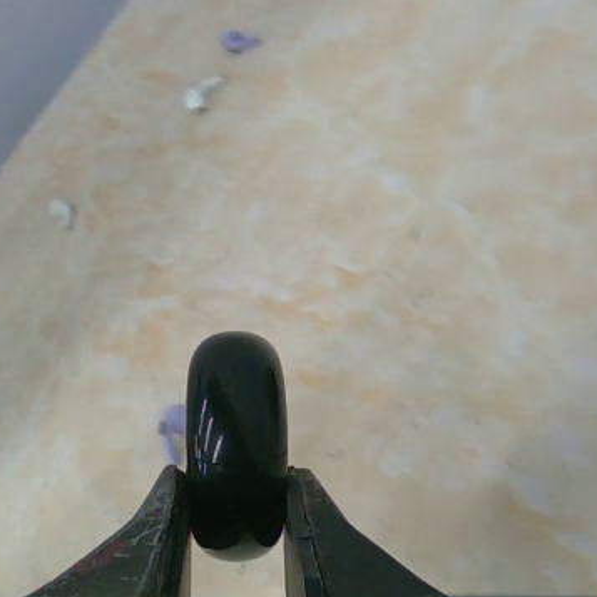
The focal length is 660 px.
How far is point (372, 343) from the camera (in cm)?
30.2
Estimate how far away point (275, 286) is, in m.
0.354
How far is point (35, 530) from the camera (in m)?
0.384
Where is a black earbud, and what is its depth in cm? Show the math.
Pixel: (236, 392)
Edges: (236, 333), (236, 559)
Size in pixels = 559 − 333 = 226 px
Actual size ≈ 4.6 cm
Distance = focal length × actual size / size in pixels = 660 × 4.6 / 226 = 13.4 cm
